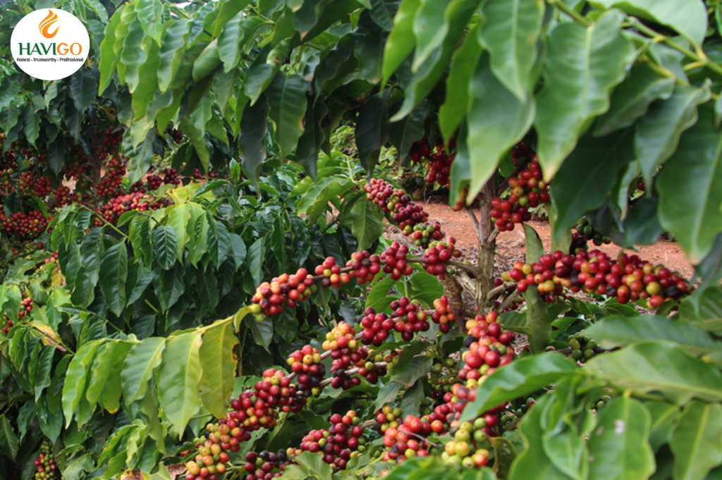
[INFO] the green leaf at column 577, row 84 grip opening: 6 cm
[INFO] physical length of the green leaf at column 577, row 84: 15 cm
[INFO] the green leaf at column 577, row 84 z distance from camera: 60 cm
